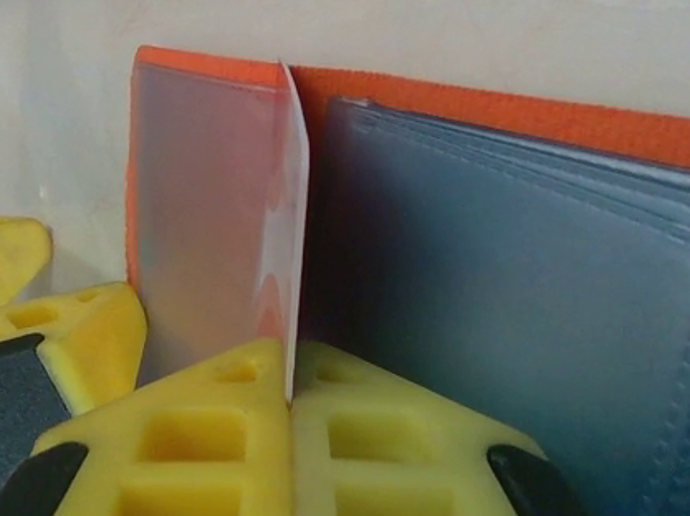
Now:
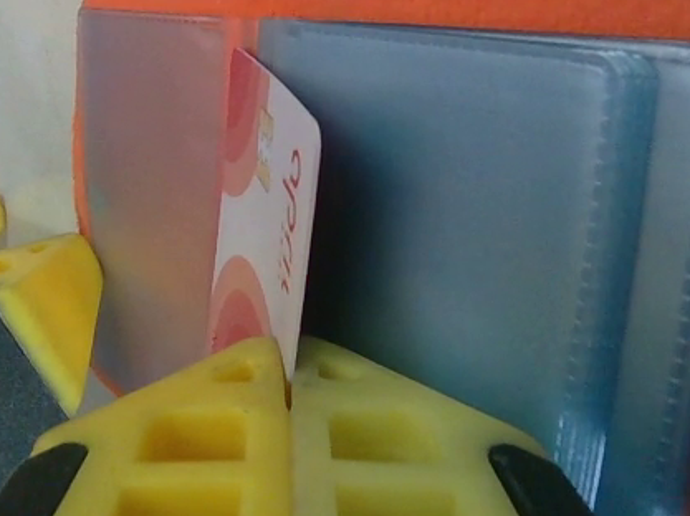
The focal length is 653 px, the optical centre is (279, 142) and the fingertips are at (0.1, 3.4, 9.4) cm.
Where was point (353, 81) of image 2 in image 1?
[426, 183]
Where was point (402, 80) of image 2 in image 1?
[481, 191]
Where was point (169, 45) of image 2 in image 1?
[229, 108]
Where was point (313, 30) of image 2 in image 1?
[387, 121]
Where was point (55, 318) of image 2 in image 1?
[99, 373]
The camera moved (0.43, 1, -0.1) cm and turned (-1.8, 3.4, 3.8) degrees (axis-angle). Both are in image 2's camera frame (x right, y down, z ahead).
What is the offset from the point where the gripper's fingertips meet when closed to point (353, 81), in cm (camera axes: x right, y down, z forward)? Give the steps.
In image 1: (426, 183)
Lens distortion: small
Without the rotation = (426, 183) rotated by (1.8, -3.4, -3.8) degrees = (387, 154)
Disparity in y = 154 - 81 = 73 px
Pixels from centre = 154 - 142 = 12 px
Depth = (focal length × move down - pixels from centre × move ahead) / disparity = (653 × 1 - 12 × (-0.1)) / 73 = (653 - (-1.2)) / 73 = 654.2 / 73 = 9.0 cm
Right of the camera = (x - centre x) × depth / focal length = (353 - 279) × 9.0 / 653 = 1.0 cm
Down from the camera = (y - centre y) × depth / focal length = (81 - 142) × 9.0 / 653 = -0.8 cm
Offset = (right, down, depth) - fingertips = (1.0, -0.8, 9.0) - (0.1, 3.4, 9.4) = (0.9, -4.2, -0.4) cm
Is that point where the fingertips would close? no
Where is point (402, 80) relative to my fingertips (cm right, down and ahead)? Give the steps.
In image 1: (481, 191)
Lens distortion: small
Without the rotation = (481, 191) rotated by (1.8, -3.4, -3.8) degrees = (441, 158)
Disparity in y = 158 - 80 = 78 px
Pixels from centre = 158 - 142 = 16 px
Depth = (focal length × move down - pixels from centre × move ahead) / disparity = (653 × 1 - 16 × (-0.1)) / 78 = (653 - (-1.6)) / 78 = 654.6 / 78 = 8.4 cm
Right of the camera = (x - centre x) × depth / focal length = (402 - 279) × 8.4 / 653 = 1.6 cm
Down from the camera = (y - centre y) × depth / focal length = (80 - 142) × 8.4 / 653 = -0.8 cm
Offset = (right, down, depth) - fingertips = (1.6, -0.8, 8.4) - (0.1, 3.4, 9.4) = (1.5, -4.2, -1.0) cm
Is that point where the fingertips would close? no
